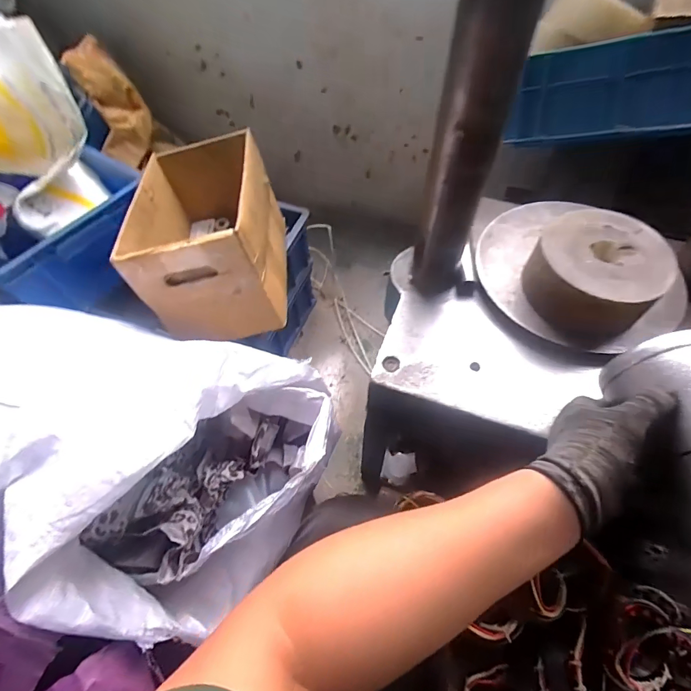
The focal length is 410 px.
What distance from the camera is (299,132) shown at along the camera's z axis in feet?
3.654

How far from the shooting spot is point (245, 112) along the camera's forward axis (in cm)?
111.5

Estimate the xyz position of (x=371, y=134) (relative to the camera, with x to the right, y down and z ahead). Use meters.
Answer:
(0.068, -0.542, 1.053)

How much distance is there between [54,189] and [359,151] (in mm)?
718

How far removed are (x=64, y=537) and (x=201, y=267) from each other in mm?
355

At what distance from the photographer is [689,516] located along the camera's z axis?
335mm

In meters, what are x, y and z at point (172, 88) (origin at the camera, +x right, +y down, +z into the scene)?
(-0.478, -0.710, 1.130)

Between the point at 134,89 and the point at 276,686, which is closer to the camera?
the point at 276,686

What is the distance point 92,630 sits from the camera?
37.8 centimetres

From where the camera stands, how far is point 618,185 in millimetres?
718

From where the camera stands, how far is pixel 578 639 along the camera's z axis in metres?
0.573

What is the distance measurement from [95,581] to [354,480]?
0.521m

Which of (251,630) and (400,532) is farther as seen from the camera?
(400,532)

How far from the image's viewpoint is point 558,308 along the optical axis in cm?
49.2

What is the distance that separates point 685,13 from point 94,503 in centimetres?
89.3

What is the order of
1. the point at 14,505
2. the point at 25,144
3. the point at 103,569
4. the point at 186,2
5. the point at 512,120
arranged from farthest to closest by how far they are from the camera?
the point at 186,2 > the point at 25,144 > the point at 512,120 > the point at 103,569 > the point at 14,505

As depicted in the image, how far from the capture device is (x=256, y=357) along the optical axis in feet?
1.925

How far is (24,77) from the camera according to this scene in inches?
23.71

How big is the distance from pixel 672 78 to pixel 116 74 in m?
1.056

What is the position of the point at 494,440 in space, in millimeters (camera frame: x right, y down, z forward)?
(285, 182, 782)

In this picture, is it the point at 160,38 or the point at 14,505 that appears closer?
the point at 14,505

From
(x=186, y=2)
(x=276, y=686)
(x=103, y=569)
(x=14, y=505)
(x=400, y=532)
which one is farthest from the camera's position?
(x=186, y=2)

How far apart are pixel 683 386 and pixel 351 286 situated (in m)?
0.825
